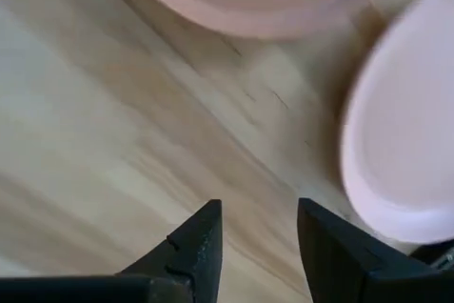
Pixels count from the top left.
Question: How far in front of the end effector tip, along its axis, is the pink plate @ column 438, row 133? Report lengths in centimeters. Digits only.
Answer: 13.9

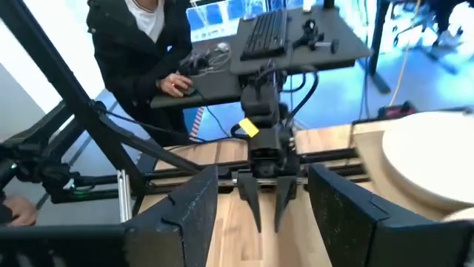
Question: How far in front of the end effector tip, along its axis, is the white plate @ column 428, row 141? Report lengths in centimeters. Digits only.
Answer: 26.2

